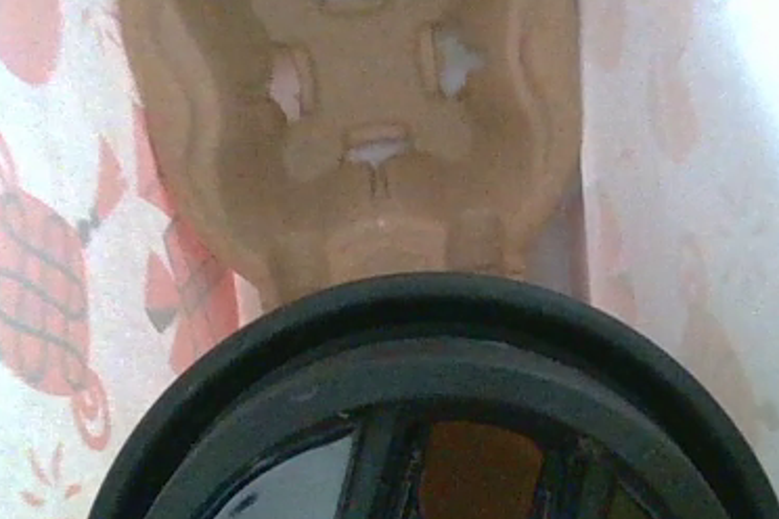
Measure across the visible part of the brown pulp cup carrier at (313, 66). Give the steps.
Physical size ≈ 10.6 cm
Opposite edges: (141, 89), (575, 33)
Size in the image = sqrt((575 - 141)^2 + (89 - 33)^2) = 438 px
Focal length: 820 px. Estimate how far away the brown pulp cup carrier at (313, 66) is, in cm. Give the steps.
Depth = focal length * physical size / size in the image = 820 * 10.6 / 438 = 19.8 cm
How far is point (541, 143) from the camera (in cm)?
21.0
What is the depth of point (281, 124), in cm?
22.8
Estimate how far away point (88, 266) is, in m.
0.165
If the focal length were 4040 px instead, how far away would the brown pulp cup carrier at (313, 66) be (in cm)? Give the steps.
Depth = focal length * physical size / size in the image = 4040 * 10.6 / 438 = 97.8 cm
